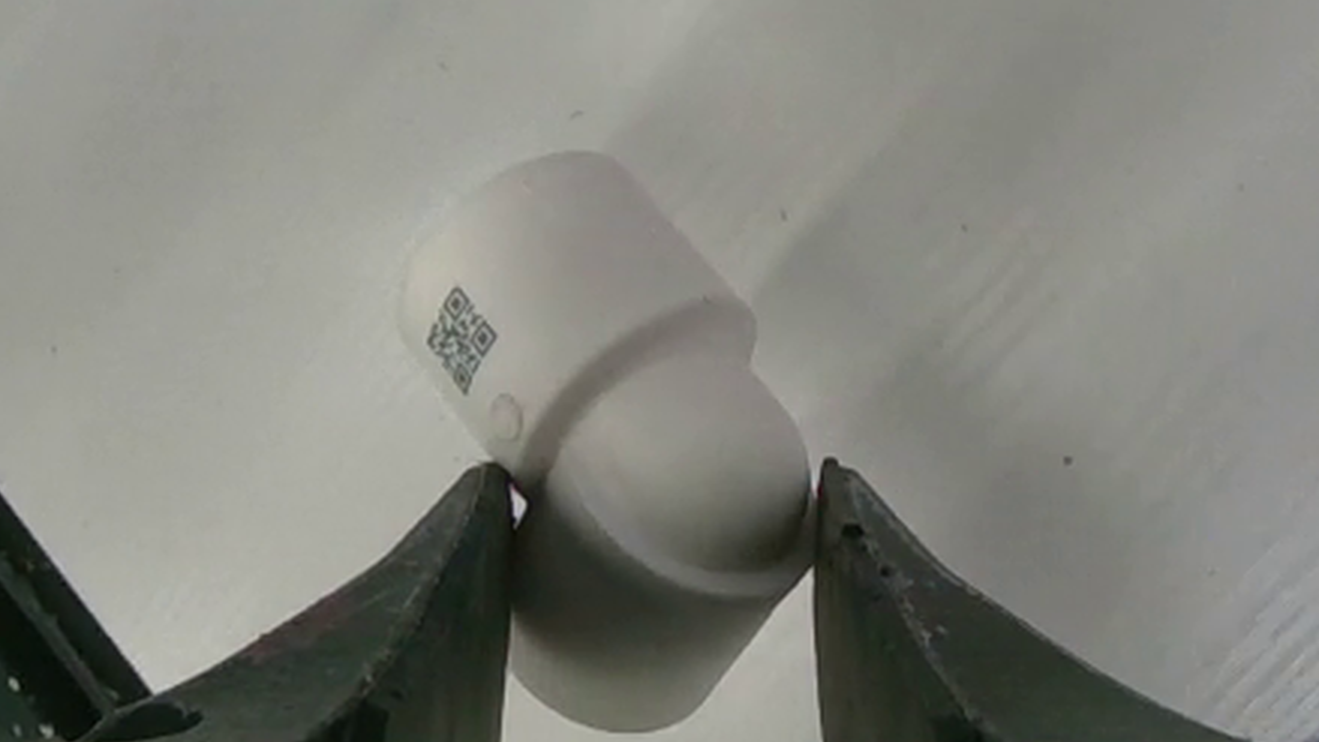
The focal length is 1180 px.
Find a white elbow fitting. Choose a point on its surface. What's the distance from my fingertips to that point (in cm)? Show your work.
Where the fingertips would meet: at (673, 494), depth ≈ 14.9 cm
White elbow fitting: at (587, 340), depth ≈ 11.3 cm
Forward = object depth - fingertip depth = 11.3 - 14.9 = -3.6 cm
Right of the fingertips ≈ -0.7 cm
Down from the fingertips ≈ -1.9 cm
Distance = sqrt(forward^2 + right^2 + down^2) = sqrt((-3.6)^2 + (-0.7)^2 + (-1.9)^2) = 4.1 cm
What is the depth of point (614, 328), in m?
0.11
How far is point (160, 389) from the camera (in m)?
0.28
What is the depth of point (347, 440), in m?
0.26
